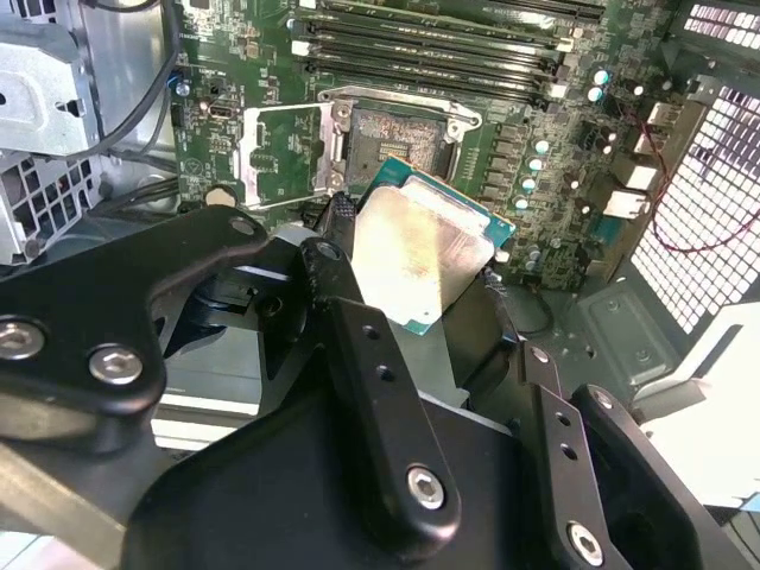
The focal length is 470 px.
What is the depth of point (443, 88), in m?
0.283
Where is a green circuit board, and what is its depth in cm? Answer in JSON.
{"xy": [265, 56], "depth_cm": 27.6}
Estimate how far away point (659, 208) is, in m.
0.284
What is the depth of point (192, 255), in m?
0.088
